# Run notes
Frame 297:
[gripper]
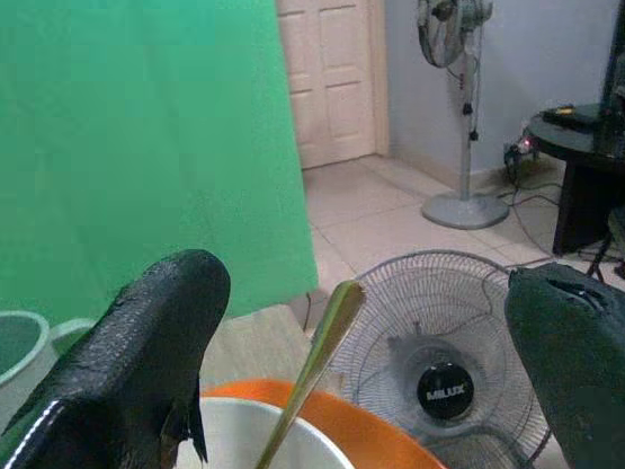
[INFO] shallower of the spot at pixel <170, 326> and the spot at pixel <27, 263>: The spot at pixel <170, 326>
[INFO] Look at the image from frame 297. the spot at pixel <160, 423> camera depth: 7.0 cm
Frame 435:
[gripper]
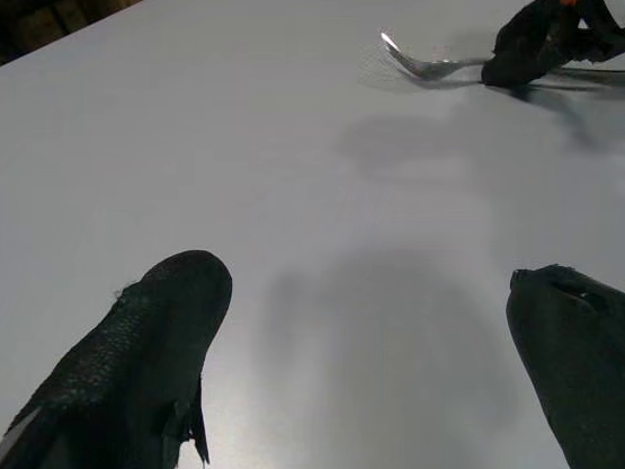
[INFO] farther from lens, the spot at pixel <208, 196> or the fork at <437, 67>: The fork at <437, 67>
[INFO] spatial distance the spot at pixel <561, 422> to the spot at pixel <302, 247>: 17.9 cm
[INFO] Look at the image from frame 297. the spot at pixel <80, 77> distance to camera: 29.6 cm
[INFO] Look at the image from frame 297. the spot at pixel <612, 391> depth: 6.7 cm
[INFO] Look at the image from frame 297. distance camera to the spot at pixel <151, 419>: 6.8 cm
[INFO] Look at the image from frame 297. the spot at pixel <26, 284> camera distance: 33.4 cm
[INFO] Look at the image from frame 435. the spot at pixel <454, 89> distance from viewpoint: 33.4 cm
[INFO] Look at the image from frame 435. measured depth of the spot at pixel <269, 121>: 34.4 cm
